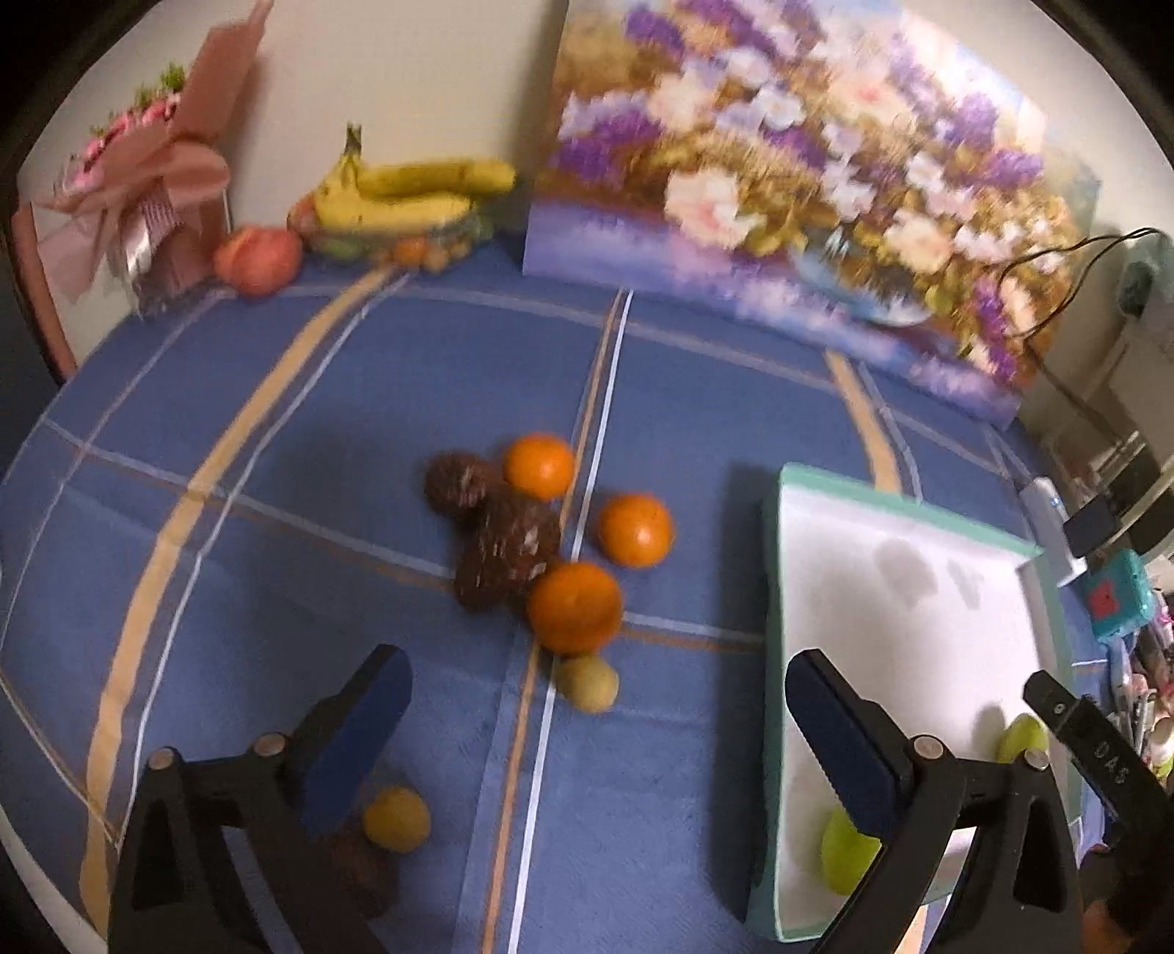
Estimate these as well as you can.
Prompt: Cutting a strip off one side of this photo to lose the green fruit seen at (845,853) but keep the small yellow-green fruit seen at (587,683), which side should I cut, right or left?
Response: Right.

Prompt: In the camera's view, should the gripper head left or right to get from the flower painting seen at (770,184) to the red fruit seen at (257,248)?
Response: Left.

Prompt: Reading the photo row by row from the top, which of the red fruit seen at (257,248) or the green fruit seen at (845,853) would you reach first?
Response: The red fruit.

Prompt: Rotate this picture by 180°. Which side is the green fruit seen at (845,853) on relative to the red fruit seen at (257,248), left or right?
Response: Left.

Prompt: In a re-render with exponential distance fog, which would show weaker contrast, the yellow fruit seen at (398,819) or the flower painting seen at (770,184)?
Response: The flower painting.

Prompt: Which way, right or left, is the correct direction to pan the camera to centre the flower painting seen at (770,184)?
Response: Right.

